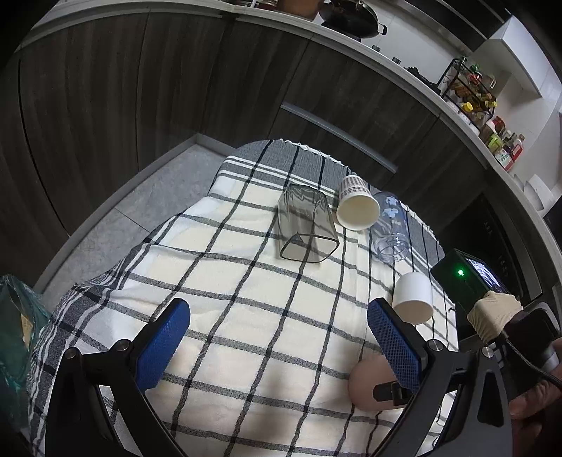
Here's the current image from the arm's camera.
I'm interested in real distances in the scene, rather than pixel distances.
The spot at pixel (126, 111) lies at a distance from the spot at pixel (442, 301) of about 102.8 centimeters.
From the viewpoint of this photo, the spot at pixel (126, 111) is 48.7 centimeters away.
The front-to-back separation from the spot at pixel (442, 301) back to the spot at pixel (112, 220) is 33.3 centimeters.
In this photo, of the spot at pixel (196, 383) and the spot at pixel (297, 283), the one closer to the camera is the spot at pixel (196, 383).
